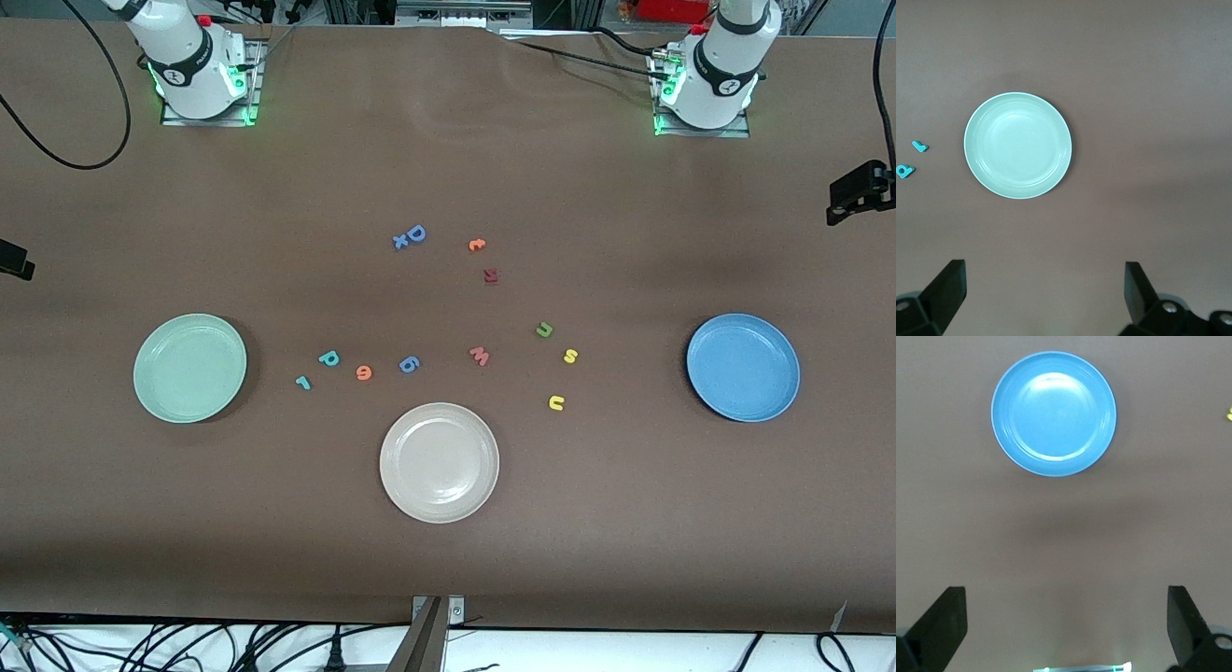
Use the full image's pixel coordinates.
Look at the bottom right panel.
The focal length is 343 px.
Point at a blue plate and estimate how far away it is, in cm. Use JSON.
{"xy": [1053, 413], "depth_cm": 55.9}
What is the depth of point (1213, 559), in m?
0.628
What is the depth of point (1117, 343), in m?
0.542
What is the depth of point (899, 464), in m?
0.573
